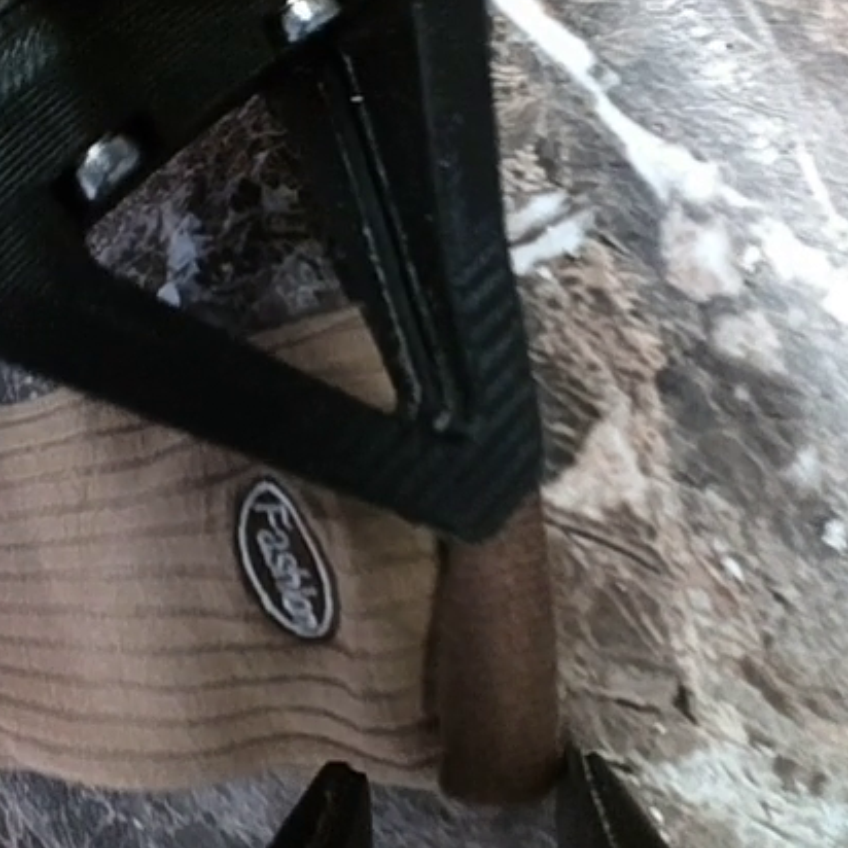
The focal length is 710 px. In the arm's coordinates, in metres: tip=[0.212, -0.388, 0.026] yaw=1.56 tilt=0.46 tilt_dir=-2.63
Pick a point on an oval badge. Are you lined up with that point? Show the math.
Oval badge: pixel (289, 575)
Spot straight below the gripper: (476, 764)
Gap right in the picture ~ -0.027 m
Gap up in the picture ~ 0.031 m
Picture right, in the arm's axes = (cos(yaw), sin(yaw)) = (cos(1.56), sin(1.56)) = (0.011, 1.000)
Picture up, in the arm's axes = (-sin(yaw), cos(yaw)) = (-1.000, 0.011)
Move = gap right * picture right + gap up * picture up = -0.027 * (0.011, 1.000) + 0.031 * (-1.000, 0.011) = (-0.031, -0.027) m
Target = tip + move = (0.212, -0.388) + (-0.031, -0.027) = (0.181, -0.415) m
Length of the move = sqrt((-0.031)**2 + (-0.027)**2) = 0.041 m
Lined up (within 0.02 m)? 0.041 >= 0.02, so no
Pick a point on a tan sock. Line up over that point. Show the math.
Tan sock: pixel (91, 595)
Spot straight below the gripper: (476, 764)
Gap right in the picture ~ -0.069 m
Gap up in the picture ~ 0.023 m
Picture right, in the arm's axes = (cos(yaw), sin(yaw)) = (cos(1.56), sin(1.56)) = (0.011, 1.000)
Picture up, in the arm's axes = (-sin(yaw), cos(yaw)) = (-1.000, 0.011)
Move = gap right * picture right + gap up * picture up = -0.069 * (0.011, 1.000) + 0.023 * (-1.000, 0.011) = (-0.024, -0.069) m
Target = tip + move = (0.212, -0.388) + (-0.024, -0.069) = (0.188, -0.457) m
Length of the move = sqrt((-0.024)**2 + (-0.069)**2) = 0.073 m
Lined up already (within 0.02 m)? 0.073 >= 0.02, so no
